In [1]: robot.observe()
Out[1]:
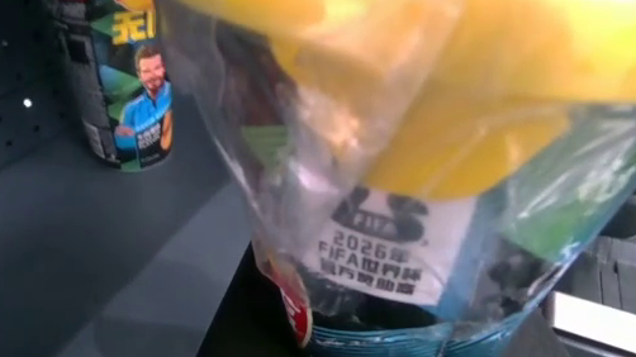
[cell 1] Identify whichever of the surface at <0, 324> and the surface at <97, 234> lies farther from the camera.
the surface at <97, 234>

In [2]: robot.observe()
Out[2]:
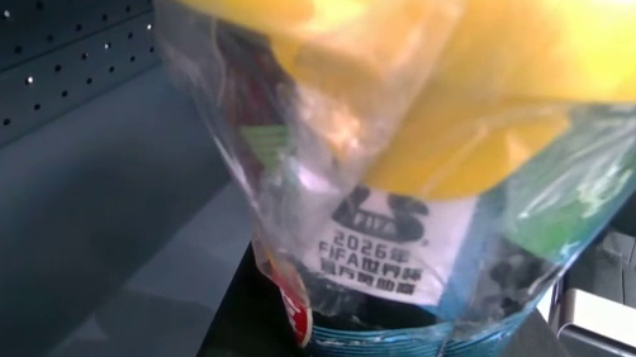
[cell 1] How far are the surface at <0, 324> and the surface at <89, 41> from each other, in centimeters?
~18.6 centimeters

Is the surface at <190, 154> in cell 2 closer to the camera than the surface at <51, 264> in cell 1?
no

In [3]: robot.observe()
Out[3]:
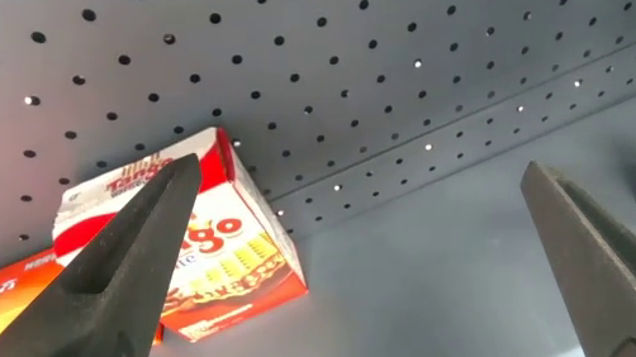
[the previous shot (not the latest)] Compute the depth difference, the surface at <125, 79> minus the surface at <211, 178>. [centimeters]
~5.6 centimeters

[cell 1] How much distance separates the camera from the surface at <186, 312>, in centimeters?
~28.4 centimeters

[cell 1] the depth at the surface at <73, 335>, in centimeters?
~25.9 centimeters

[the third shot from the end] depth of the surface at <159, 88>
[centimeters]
~33.2 centimeters

